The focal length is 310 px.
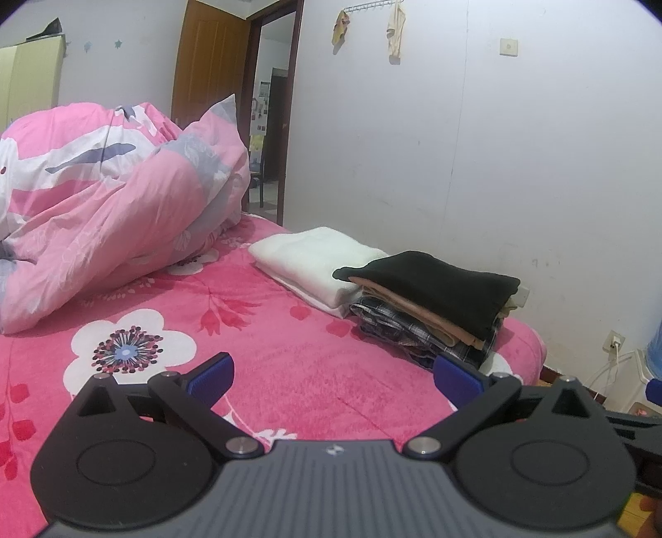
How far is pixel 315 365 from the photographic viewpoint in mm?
456

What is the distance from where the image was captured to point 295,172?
2.02m

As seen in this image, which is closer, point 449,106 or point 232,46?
point 449,106

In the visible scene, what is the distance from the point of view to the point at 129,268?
55.5cm

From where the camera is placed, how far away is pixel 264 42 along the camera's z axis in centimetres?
223.1

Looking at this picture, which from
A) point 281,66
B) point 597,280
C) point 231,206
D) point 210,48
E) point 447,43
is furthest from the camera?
point 281,66

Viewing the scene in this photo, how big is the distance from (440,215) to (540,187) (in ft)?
1.65

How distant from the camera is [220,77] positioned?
202.5cm

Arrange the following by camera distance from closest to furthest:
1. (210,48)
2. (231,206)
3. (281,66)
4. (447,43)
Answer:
(231,206) < (447,43) < (210,48) < (281,66)

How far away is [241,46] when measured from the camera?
2.05 metres

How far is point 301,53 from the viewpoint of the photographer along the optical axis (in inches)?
65.50

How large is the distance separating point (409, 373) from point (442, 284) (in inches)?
6.03

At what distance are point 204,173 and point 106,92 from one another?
2172 millimetres

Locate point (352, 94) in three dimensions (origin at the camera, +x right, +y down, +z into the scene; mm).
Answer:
(114, -1058, 1504)

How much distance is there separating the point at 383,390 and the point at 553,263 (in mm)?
1078

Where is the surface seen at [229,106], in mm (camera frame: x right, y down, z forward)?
(-334, -569, 846)

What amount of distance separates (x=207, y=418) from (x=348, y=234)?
1779mm

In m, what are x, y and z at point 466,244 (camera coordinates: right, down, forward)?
(0.610, -0.175, 1.316)

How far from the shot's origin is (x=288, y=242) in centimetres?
73.1

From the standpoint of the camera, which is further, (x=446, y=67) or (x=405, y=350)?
(x=446, y=67)

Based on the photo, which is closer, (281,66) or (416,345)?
(416,345)

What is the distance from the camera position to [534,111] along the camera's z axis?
904 mm

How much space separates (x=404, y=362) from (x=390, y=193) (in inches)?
48.18
